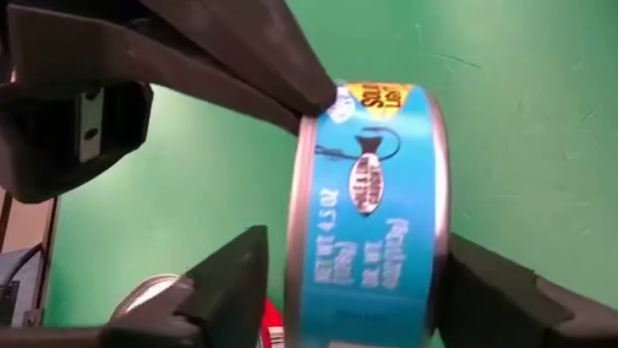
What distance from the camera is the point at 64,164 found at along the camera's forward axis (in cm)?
15.1

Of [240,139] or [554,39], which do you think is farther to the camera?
[240,139]

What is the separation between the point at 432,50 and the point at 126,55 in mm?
204

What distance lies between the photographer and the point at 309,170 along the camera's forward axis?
3.33 inches

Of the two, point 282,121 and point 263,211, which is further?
point 263,211

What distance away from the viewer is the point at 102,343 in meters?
0.035

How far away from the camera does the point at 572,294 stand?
6.7 cm

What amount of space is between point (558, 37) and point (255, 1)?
0.203 metres

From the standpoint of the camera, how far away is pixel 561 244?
0.622ft

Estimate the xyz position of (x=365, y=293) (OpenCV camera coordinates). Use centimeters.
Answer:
(1.2, 2.5, 8.2)

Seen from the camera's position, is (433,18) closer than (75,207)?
Yes

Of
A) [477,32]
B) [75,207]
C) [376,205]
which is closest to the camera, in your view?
[376,205]

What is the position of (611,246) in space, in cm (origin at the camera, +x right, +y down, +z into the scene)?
(13.7, 3.3, 18.0)

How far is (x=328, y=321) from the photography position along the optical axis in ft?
0.282

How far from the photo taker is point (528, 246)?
195 mm

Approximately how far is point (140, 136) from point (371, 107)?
12.6cm

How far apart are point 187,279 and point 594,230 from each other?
0.630ft

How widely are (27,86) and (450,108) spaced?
0.207 metres

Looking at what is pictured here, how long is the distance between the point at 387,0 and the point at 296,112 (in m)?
0.227

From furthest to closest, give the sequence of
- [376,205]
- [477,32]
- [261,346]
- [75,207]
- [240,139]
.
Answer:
[75,207] > [240,139] > [477,32] > [261,346] > [376,205]

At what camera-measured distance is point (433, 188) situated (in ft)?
0.269

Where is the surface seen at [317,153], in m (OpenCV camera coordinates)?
(0.002, -0.004, 0.086)

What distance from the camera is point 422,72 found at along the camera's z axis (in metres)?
0.253
